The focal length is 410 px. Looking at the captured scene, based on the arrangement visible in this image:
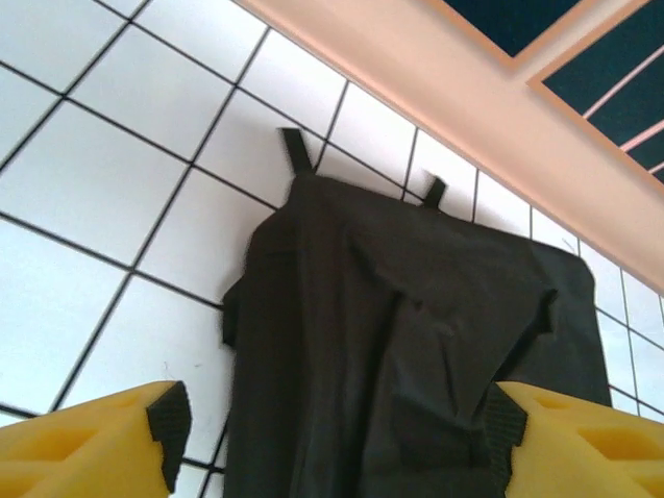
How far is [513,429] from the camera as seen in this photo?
0.265 feet

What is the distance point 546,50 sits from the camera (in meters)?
0.418

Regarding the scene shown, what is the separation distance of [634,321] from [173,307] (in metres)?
0.627

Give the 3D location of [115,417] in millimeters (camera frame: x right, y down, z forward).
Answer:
(-39, 30, 73)

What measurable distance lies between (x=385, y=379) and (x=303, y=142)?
24.6cm

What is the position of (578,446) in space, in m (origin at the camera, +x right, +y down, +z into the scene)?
(0.038, 0.031, 0.063)

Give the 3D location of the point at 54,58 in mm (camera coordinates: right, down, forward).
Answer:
(-209, -143, 307)

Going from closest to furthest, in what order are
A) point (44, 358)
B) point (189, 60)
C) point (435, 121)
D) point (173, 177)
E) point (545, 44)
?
point (44, 358)
point (173, 177)
point (189, 60)
point (545, 44)
point (435, 121)

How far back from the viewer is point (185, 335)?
28.4 cm

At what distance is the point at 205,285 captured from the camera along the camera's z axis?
304 millimetres

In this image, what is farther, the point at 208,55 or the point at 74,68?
the point at 208,55

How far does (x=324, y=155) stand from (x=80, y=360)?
26.9 cm

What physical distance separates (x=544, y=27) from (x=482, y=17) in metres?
0.061

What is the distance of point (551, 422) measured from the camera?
0.231ft

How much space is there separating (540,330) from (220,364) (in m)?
0.245

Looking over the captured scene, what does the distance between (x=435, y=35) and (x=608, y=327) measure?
43.8 centimetres

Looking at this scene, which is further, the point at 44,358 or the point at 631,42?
the point at 631,42

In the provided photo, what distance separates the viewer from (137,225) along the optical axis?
0.295 metres

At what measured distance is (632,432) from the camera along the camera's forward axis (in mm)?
69

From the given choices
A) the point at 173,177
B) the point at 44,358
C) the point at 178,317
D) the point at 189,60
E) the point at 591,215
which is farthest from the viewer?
the point at 591,215

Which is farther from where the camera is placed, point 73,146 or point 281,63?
point 281,63

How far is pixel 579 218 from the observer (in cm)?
60.0

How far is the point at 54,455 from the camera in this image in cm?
7.0
